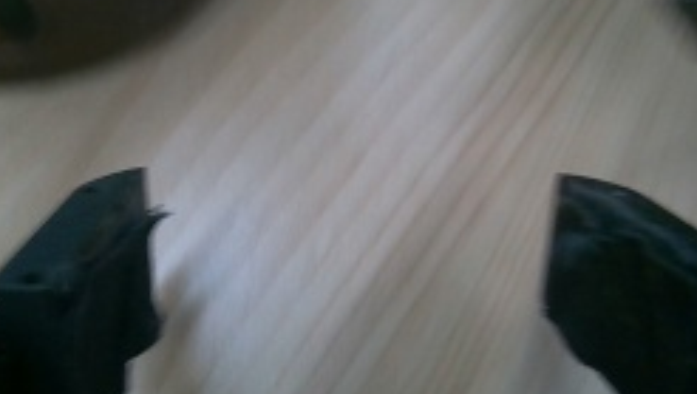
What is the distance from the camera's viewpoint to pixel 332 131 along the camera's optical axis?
134 mm

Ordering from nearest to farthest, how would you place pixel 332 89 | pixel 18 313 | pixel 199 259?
pixel 18 313 → pixel 199 259 → pixel 332 89

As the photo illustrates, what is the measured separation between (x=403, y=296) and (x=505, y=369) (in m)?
0.023

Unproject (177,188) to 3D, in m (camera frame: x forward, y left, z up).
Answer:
(0.123, 0.035, 0.002)

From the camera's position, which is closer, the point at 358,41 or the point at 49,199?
the point at 49,199

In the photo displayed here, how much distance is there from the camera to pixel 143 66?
0.134 m

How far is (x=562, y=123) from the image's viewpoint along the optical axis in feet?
0.473

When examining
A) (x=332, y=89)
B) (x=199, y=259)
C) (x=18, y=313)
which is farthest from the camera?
(x=332, y=89)

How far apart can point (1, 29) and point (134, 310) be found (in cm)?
7.3

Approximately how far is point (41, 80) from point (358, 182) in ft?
0.236

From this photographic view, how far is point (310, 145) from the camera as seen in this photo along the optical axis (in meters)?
0.132

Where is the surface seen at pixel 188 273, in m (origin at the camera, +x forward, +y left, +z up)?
(0.115, 0.031, -0.015)

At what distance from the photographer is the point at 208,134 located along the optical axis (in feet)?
0.424

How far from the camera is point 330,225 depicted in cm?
12.4

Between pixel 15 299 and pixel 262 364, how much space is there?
55 mm

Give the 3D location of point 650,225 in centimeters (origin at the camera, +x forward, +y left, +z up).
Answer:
(8.0, -3.7, -0.4)

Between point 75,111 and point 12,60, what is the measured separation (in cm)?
1.6

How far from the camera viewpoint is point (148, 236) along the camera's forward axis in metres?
0.086

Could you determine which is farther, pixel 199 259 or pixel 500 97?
pixel 500 97

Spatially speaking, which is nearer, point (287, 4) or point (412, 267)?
point (412, 267)

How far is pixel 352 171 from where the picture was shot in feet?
0.428

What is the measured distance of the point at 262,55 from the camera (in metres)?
0.140

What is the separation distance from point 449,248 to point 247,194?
1.66 inches
